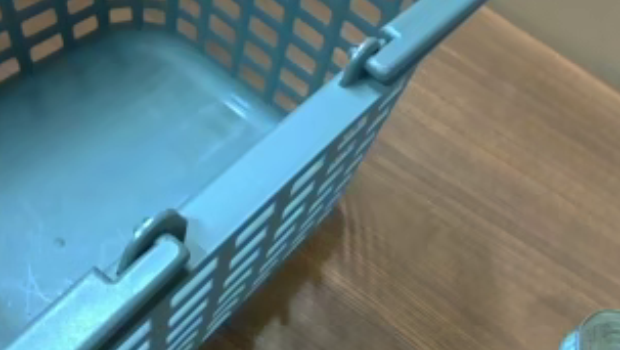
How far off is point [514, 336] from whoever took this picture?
roughly 0.488 m
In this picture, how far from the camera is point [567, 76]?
roughly 0.667 m
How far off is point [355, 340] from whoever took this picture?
roughly 0.467 m
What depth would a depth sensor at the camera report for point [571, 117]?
roughly 0.632 m
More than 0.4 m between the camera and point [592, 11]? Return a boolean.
true
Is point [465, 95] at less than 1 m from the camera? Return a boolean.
true
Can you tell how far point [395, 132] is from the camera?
roughly 0.583 m
